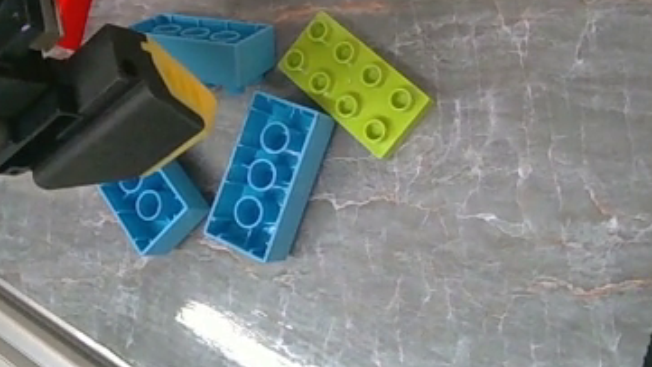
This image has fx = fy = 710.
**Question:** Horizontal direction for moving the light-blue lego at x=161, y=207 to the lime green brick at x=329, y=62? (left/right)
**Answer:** right

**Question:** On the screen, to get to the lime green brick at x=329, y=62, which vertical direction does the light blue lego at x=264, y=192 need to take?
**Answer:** up

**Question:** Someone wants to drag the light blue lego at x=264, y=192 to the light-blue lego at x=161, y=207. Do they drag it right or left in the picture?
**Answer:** left

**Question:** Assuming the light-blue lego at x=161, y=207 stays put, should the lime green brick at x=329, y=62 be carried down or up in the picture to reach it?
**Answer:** down

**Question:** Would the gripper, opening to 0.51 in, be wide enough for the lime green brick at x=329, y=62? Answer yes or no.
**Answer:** no

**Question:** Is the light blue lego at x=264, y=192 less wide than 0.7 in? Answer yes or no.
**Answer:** no

